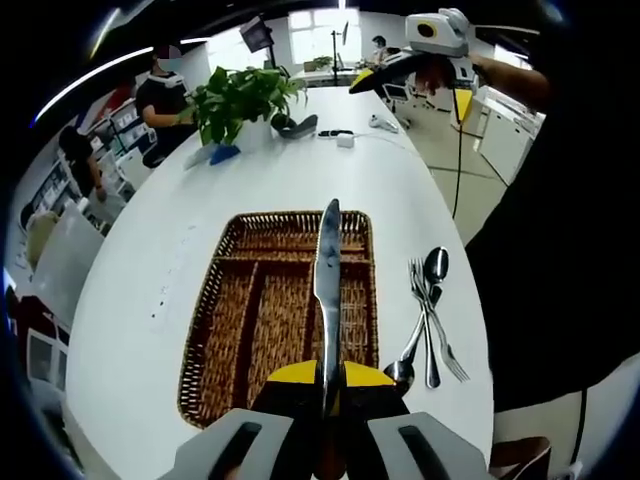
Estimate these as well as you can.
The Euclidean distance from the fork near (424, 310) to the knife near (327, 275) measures 21.4 cm.
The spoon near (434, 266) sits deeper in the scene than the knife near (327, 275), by 16.8 cm.
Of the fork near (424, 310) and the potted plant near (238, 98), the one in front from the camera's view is the fork.
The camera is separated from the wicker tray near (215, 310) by 29.9 cm.
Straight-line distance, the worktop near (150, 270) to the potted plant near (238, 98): 50.1 cm.
